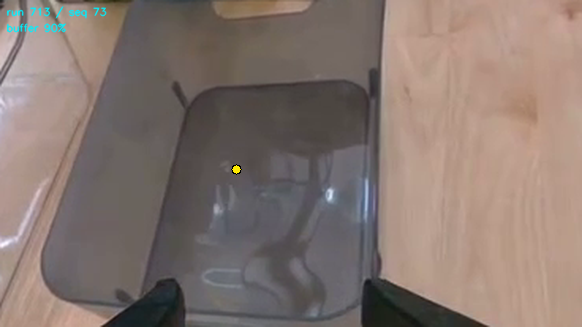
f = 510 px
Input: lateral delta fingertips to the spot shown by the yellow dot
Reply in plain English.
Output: Probably 0.3 cm left.
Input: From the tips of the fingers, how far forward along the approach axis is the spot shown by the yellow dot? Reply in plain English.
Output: About 21.1 cm.
